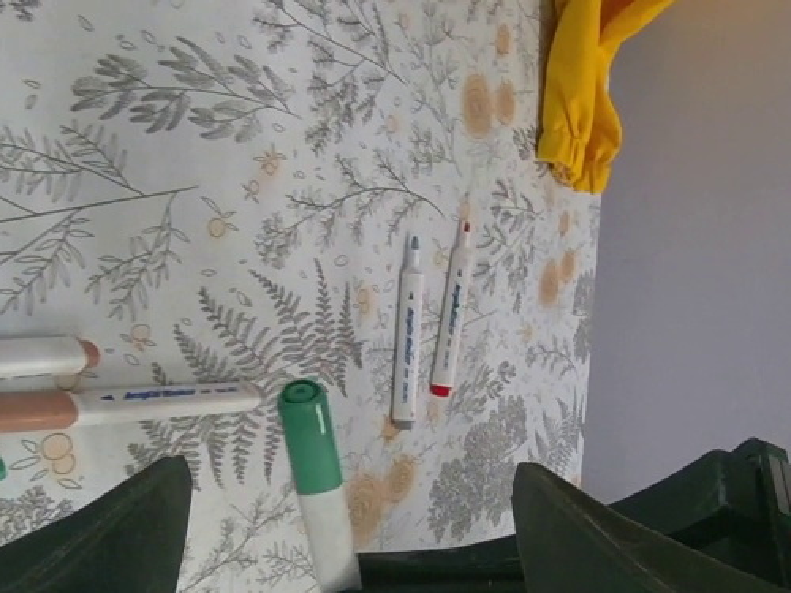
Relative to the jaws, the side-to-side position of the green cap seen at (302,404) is 1.3 cm to the left.
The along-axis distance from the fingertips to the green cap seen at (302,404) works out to 2.1 cm.
